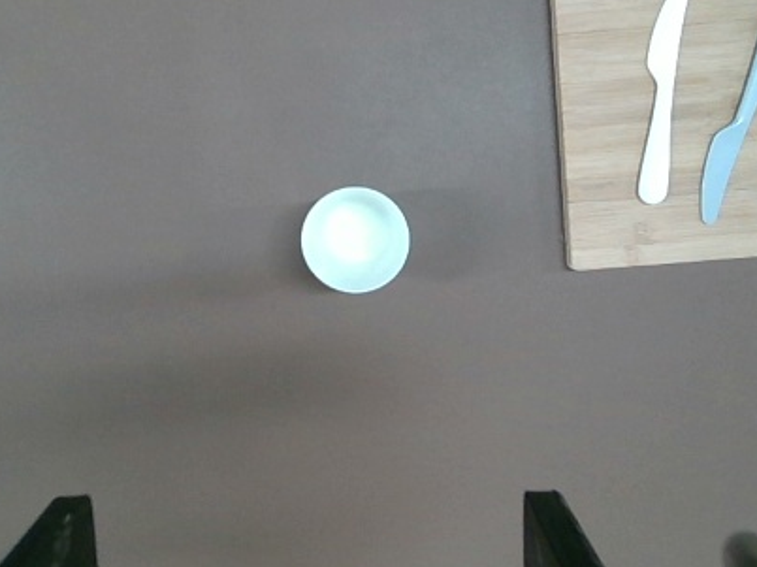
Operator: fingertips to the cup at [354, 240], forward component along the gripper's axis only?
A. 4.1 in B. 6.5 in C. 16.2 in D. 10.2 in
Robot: C
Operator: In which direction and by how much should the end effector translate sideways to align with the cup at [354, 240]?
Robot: right by 0.5 in
